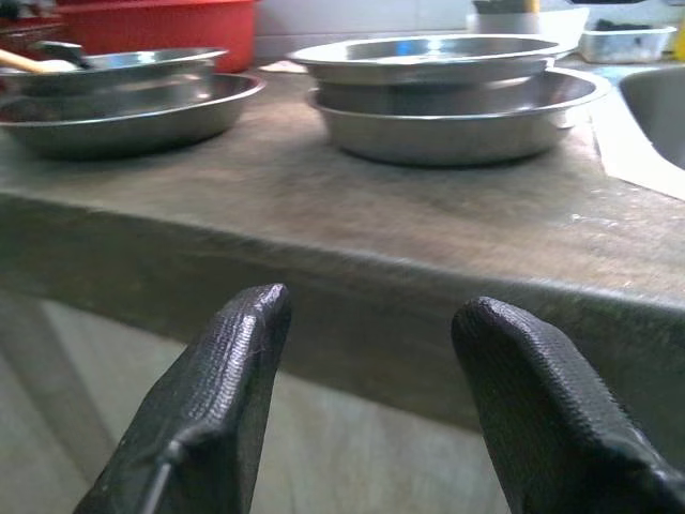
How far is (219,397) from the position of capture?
0.061 m

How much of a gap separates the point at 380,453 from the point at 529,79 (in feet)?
0.691

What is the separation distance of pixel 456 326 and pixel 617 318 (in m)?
0.054

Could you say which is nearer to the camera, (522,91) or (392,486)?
(522,91)

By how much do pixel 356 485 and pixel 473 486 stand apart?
0.263 feet

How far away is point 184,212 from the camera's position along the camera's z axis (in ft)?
0.631

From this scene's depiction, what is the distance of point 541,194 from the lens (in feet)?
0.621

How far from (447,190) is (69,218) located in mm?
186

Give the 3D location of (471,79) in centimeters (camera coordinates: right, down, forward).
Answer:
(5.7, -7.9, 19.4)

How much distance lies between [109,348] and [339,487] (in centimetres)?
19.2

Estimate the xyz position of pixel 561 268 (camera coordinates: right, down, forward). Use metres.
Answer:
(0.070, 0.004, 0.138)

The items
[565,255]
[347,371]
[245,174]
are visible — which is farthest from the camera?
[245,174]

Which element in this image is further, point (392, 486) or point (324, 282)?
point (392, 486)

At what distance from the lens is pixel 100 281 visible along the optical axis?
232 mm

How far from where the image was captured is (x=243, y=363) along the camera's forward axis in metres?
0.067

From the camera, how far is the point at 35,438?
1.283 feet

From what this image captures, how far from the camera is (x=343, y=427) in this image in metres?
0.244

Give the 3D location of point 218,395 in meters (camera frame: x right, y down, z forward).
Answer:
(-0.018, 0.020, 0.061)

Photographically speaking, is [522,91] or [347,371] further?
[522,91]

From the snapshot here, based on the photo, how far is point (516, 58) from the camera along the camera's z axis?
19.1 centimetres

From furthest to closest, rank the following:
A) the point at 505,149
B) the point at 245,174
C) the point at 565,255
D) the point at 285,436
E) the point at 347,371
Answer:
the point at 285,436 > the point at 245,174 > the point at 505,149 > the point at 347,371 > the point at 565,255

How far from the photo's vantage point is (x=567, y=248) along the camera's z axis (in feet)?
0.488

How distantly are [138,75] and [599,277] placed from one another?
0.903 ft
